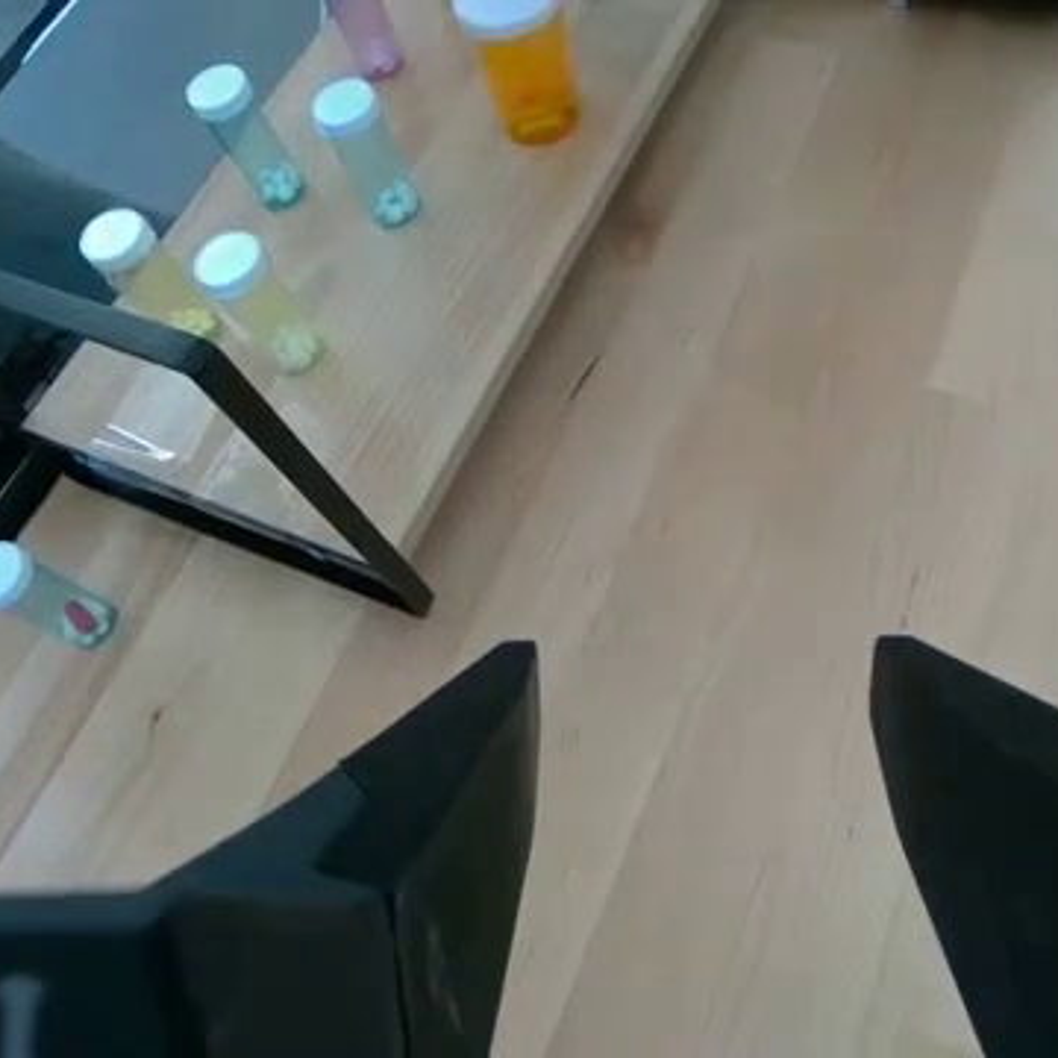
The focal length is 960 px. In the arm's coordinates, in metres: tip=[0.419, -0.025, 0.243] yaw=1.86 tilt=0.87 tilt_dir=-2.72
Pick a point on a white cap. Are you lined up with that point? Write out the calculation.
White cap: at (221, 92)
Going straight down, the gripper lands at: (769, 928)
Offset right in the image ≈ -0.203 m
Offset up in the image ≈ 0.315 m
Image right, in the arm's axes = (cos(yaw), sin(yaw)) = (cos(1.86), sin(1.86)) = (-0.285, 0.958)
Image up, in the arm's axes = (-sin(yaw), cos(yaw)) = (-0.958, -0.285)
Move = offset right × image right + offset up × image up = -0.203 × (-0.285, 0.958) + 0.315 × (-0.958, -0.285) = (-0.244, -0.284) m
New position = tip + move = (0.419, -0.025) + (-0.244, -0.284) = (0.175, -0.309) m
Distance to move = √((-0.244)² + (-0.284)²) = 0.374 m
Lined up (within 0.02 m)? 0.374 ≥ 0.02, so no
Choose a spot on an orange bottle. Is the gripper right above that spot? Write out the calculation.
Orange bottle: at (527, 107)
Going straight down, the gripper lands at: (769, 928)
Offset right in the image ≈ -0.081 m
Offset up in the image ≈ 0.331 m
Image right, in the arm's axes = (cos(yaw), sin(yaw)) = (cos(1.86), sin(1.86)) = (-0.285, 0.958)
Image up, in the arm's axes = (-sin(yaw), cos(yaw)) = (-0.958, -0.285)
Move = offset right × image right + offset up × image up = -0.081 × (-0.285, 0.958) + 0.331 × (-0.958, -0.285) = (-0.294, -0.172) m
New position = tip + move = (0.419, -0.025) + (-0.294, -0.172) = (0.125, -0.197) m
Distance to move = √((-0.294)² + (-0.172)²) = 0.341 m
Lined up (within 0.02 m)? 0.341 ≥ 0.02, so no
